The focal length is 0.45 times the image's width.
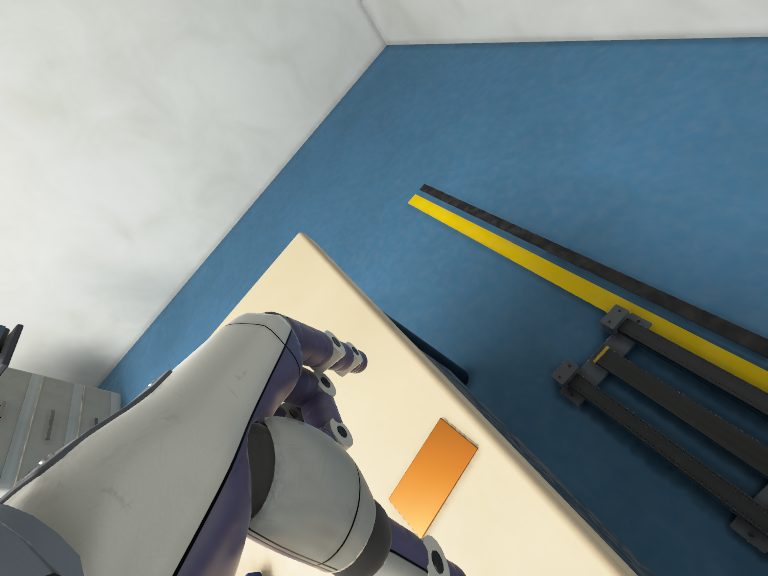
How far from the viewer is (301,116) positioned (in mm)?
2909

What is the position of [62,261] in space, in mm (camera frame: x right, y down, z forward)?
(-2278, -188, 2560)

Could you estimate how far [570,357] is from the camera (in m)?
1.090

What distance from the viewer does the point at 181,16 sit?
2.269 meters

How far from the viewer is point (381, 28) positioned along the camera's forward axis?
9.313 ft

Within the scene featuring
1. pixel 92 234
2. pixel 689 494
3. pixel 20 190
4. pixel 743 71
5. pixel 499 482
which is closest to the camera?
pixel 499 482

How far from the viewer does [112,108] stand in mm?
2310

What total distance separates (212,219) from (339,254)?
152.5cm

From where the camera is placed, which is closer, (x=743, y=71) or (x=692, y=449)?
(x=692, y=449)

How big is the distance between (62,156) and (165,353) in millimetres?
1437

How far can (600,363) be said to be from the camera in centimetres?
101.4

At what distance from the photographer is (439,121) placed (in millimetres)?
2050

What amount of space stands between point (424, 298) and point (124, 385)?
2650 millimetres

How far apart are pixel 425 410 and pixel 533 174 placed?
1373 mm

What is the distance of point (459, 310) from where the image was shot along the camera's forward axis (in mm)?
1391

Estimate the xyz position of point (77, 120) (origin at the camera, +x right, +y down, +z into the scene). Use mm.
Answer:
(-1912, -1045, 2254)

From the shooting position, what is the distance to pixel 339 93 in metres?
2.974

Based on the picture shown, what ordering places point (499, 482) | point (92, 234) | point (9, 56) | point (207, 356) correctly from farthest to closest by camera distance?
point (92, 234) → point (9, 56) → point (499, 482) → point (207, 356)

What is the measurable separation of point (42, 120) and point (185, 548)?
10.203 feet

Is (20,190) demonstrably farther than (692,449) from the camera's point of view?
Yes

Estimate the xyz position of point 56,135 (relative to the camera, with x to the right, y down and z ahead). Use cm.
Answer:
(-202.8, -94.5, 223.8)

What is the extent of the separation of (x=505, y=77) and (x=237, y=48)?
6.018 ft

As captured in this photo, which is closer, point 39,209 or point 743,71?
point 743,71
